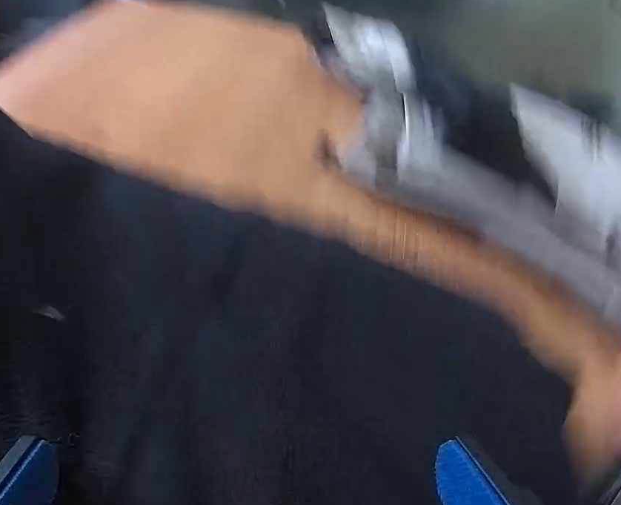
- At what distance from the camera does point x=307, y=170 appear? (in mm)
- It's about 390 mm away.
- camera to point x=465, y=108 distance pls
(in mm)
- Depth: 398 mm.
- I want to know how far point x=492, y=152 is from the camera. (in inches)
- It's 15.6 in away.
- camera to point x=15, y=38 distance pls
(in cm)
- 140.0 cm from the camera.
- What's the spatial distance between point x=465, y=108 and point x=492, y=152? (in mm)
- About 47 mm, straight-line.
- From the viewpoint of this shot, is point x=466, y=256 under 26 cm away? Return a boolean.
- false
